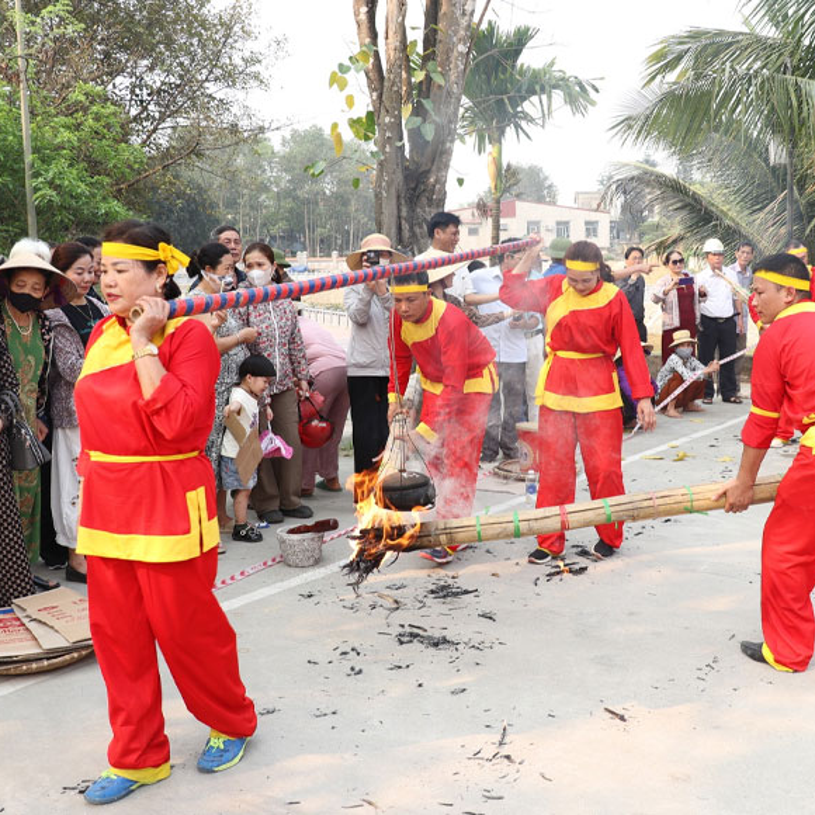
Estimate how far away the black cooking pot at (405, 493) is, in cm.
468.0
